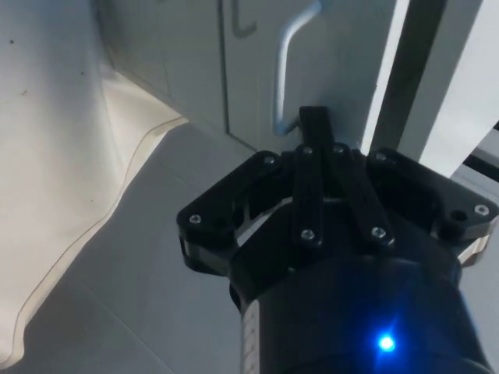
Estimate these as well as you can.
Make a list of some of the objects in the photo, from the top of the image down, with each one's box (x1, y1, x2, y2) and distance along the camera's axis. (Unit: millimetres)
- grey cabinet: [96, 0, 225, 131]; 407 mm
- white fabric curtain: [0, 0, 182, 368]; 503 mm

